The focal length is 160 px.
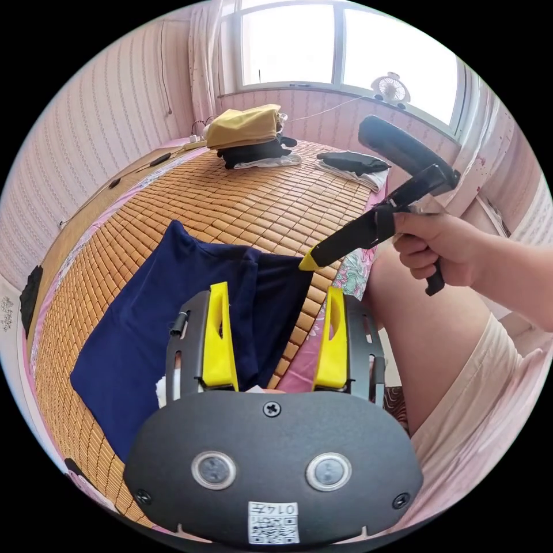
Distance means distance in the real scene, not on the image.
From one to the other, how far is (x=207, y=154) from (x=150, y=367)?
2.755ft

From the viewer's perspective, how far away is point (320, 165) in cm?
44.1

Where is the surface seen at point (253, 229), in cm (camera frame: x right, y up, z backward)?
(-4.8, 10.1, -29.5)

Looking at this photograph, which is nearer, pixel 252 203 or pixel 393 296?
pixel 393 296

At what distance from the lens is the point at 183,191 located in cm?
39.4

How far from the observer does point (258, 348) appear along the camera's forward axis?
18.9 centimetres

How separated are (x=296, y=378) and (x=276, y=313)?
88 millimetres

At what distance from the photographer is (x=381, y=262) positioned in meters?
0.267

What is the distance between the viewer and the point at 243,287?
0.215 metres

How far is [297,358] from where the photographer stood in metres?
0.190

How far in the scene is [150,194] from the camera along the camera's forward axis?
16.06 inches

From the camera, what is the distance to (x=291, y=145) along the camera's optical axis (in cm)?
41.6

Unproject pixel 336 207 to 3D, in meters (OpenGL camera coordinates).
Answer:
(0.130, 0.171, -0.334)

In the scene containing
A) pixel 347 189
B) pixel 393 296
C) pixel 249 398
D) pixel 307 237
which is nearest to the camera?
pixel 249 398

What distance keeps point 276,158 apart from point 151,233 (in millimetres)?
443

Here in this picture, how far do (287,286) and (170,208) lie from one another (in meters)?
0.385

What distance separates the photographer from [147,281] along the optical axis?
22.1cm

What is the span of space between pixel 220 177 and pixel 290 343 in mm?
494

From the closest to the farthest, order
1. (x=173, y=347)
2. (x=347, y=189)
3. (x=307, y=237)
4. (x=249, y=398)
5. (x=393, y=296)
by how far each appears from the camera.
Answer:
(x=249, y=398), (x=173, y=347), (x=393, y=296), (x=307, y=237), (x=347, y=189)

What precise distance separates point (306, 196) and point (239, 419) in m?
0.406

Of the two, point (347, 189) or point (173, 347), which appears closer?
point (173, 347)

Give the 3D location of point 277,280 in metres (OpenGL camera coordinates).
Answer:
(-0.001, 0.003, -0.223)

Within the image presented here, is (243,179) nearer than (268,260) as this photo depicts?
No
